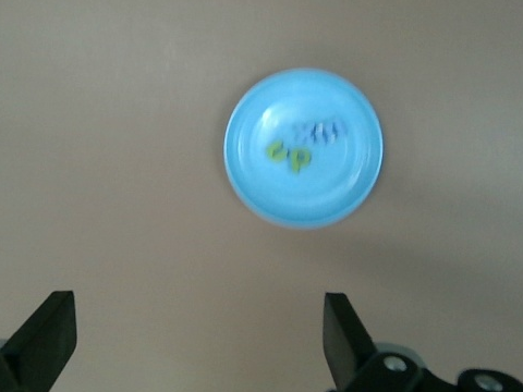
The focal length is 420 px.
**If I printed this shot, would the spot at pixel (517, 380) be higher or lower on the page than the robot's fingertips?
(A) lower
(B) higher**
A

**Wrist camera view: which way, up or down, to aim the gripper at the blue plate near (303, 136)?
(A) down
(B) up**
B

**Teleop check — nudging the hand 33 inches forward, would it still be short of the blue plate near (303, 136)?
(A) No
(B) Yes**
A

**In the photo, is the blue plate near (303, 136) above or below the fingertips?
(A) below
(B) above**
B

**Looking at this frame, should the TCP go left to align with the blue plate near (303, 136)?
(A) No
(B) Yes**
A

